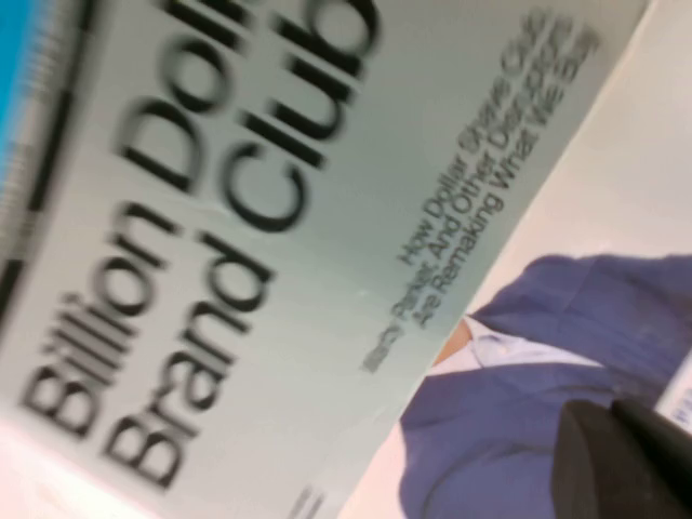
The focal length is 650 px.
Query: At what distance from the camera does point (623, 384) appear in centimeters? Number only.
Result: 17.0
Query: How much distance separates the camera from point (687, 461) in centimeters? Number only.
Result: 9.2
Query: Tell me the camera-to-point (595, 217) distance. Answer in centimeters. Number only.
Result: 16.0
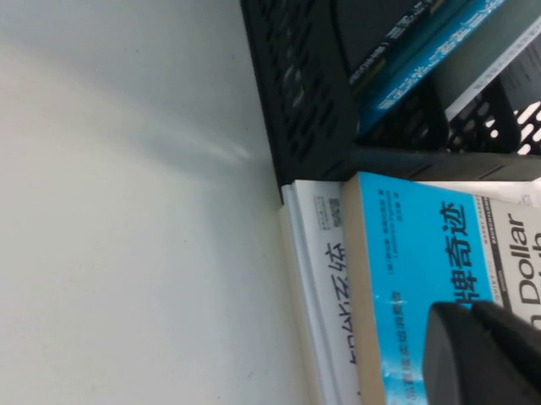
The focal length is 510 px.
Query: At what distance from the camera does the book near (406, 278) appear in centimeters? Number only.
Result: 34.1
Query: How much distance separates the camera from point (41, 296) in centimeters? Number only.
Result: 30.3
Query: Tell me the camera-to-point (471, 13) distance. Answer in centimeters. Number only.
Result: 28.0
